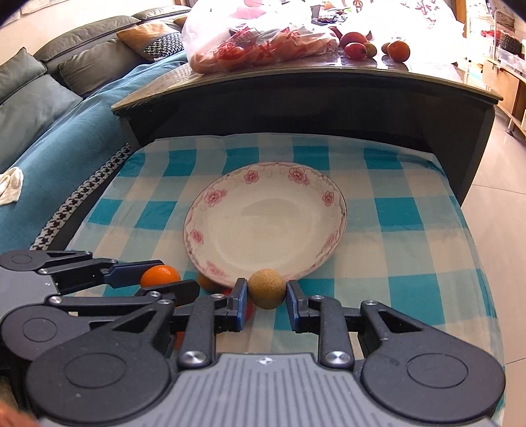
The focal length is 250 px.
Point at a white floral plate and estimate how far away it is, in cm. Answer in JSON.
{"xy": [276, 215], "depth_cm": 29.3}
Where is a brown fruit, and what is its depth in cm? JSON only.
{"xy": [398, 51], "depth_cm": 24.6}
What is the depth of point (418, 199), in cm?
27.3
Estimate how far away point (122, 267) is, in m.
0.167
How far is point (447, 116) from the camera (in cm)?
25.6
